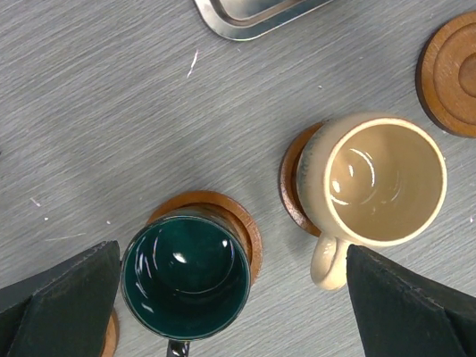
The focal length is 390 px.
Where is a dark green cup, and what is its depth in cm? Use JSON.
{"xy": [187, 275], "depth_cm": 34.5}
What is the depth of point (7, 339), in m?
0.077
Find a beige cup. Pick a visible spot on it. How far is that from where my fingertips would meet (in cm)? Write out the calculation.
Where the fingertips would meet: at (231, 250), depth ≈ 14.9 cm
Beige cup: at (371, 172), depth ≈ 33.9 cm
Forward = object depth − fingertip depth = 33.9 − 14.9 = 19.0 cm
Right of the fingertips ≈ 11.9 cm
Down from the fingertips ≈ -4.6 cm
Total distance = √(forward² + right² + down²) = √(19.0² + 11.9² + (-4.6)²) = 22.9 cm
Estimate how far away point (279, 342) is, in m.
0.366
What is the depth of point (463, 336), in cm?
7.2
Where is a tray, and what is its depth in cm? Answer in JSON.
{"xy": [242, 12], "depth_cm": 33.4}
